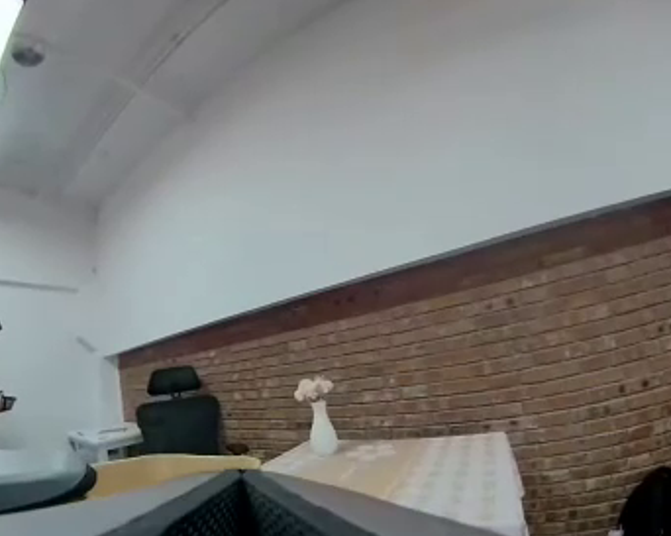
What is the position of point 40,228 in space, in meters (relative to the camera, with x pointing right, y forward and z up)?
(-2.891, 2.080, 0.563)

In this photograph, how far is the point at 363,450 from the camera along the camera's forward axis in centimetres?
101.5

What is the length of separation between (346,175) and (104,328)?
8.465ft

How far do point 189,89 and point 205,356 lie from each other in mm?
2002

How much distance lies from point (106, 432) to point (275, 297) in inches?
69.58

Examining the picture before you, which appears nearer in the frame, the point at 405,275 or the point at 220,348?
the point at 405,275

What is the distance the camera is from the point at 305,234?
1487 mm

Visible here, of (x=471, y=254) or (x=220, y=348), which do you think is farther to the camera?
(x=220, y=348)

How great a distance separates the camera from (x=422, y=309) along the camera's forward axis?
4.378 feet

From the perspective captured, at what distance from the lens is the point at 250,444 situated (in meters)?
1.522

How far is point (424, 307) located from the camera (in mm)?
1333

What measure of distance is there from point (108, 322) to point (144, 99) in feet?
6.614

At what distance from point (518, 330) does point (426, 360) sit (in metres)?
0.393

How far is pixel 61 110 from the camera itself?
1.648m

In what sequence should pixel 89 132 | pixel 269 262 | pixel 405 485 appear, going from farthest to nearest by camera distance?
pixel 89 132 > pixel 269 262 > pixel 405 485

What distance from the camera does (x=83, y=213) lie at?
101.65 inches

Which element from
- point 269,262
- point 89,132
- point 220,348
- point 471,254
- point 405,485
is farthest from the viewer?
point 89,132

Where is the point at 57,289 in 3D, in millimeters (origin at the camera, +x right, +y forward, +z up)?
(-2651, 2073, -98)

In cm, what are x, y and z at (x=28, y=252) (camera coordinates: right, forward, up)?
(-287.2, 190.3, 30.9)

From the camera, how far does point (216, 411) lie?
1.605 metres

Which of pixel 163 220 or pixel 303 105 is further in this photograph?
pixel 163 220

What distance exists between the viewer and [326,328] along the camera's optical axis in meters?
1.497

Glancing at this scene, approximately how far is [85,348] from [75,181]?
174.3 cm
